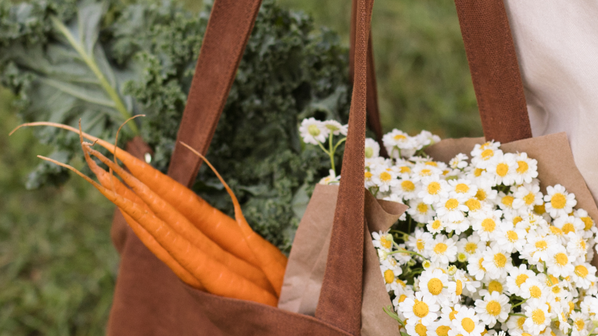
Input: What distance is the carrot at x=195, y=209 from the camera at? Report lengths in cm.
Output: 89.5 cm.
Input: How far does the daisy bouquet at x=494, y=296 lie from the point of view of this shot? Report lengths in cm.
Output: Around 81.5 cm.
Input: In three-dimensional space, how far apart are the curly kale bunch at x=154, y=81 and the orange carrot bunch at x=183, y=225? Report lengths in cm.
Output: roughly 14.0 cm
